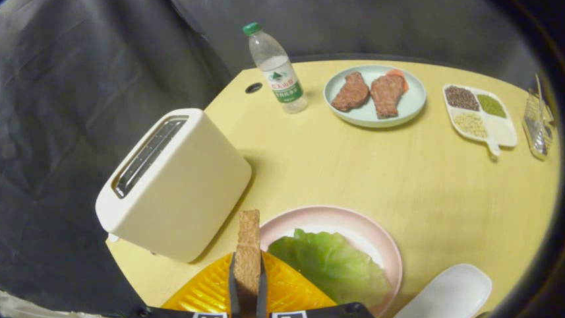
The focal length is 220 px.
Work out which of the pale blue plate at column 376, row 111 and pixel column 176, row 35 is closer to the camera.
pale blue plate at column 376, row 111

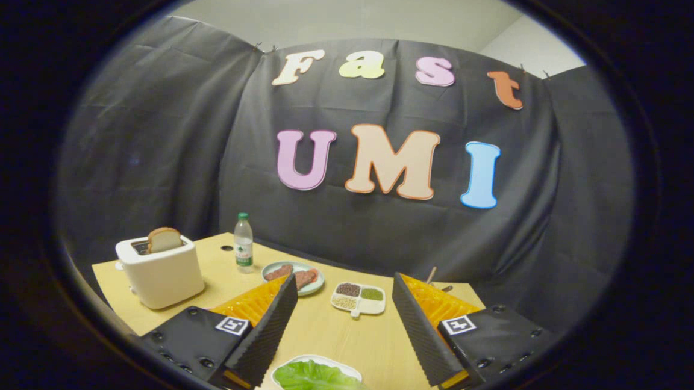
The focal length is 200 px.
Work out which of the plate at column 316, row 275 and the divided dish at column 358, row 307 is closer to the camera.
divided dish

